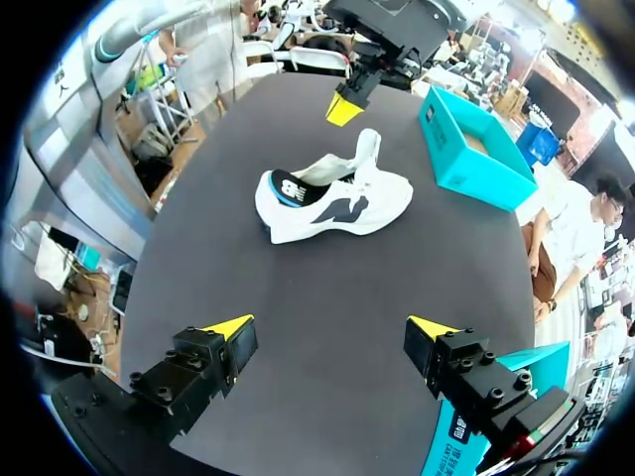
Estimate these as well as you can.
Report the depth value at the shoe located at (x=337, y=208). A rough figure will do.
=> 31 centimeters
What's the distance from my viewpoint to the spot at (x=472, y=101)? A rough figure will do.
=> 256 centimeters
Which lies at the greater depth: the spot at (x=225, y=360) or the spot at (x=456, y=123)?
=> The spot at (x=456, y=123)
Which of the spot at (x=197, y=258) and the spot at (x=437, y=195) is at the front, depth-wise?
=> The spot at (x=197, y=258)
Along the viewing direction, how far away is the spot at (x=387, y=258)? A rough figure will do.
=> 37 centimeters
